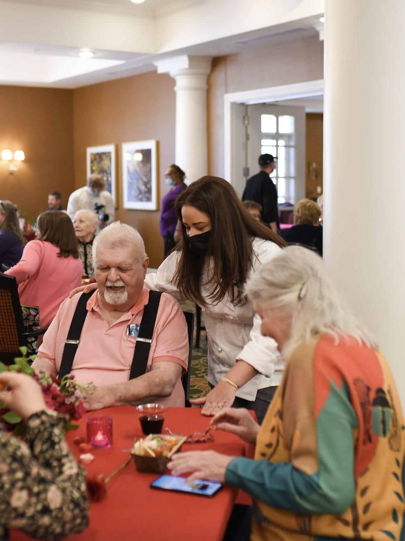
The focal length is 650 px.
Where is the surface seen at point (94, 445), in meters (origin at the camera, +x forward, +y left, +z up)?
(1.90, 0.31, -0.51)

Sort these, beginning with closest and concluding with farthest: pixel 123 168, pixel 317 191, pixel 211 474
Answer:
pixel 211 474 → pixel 123 168 → pixel 317 191

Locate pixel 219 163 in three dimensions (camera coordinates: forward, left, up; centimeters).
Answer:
(960, -25, 157)

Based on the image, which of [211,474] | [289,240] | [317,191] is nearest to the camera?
[211,474]

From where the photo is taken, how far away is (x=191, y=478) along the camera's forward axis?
158 centimetres

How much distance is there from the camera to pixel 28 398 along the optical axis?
1402mm

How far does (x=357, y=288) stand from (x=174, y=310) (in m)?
0.82

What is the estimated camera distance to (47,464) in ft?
4.32

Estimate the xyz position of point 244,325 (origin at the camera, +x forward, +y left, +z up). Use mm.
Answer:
(2646, -172, -222)

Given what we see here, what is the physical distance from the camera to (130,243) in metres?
2.70

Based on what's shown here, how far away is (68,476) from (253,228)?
1536mm

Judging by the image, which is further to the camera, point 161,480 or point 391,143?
point 391,143

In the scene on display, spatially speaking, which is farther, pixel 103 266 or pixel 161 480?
pixel 103 266

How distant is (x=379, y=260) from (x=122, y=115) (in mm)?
9628

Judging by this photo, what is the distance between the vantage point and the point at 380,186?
273cm

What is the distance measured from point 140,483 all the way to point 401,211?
167 cm

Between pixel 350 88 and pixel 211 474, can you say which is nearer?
pixel 211 474

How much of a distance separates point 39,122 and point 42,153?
613 millimetres

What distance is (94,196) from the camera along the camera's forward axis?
10.5 meters

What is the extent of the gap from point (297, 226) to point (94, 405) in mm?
4446

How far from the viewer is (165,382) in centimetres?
249

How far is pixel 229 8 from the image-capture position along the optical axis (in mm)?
7902

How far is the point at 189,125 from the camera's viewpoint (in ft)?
31.3
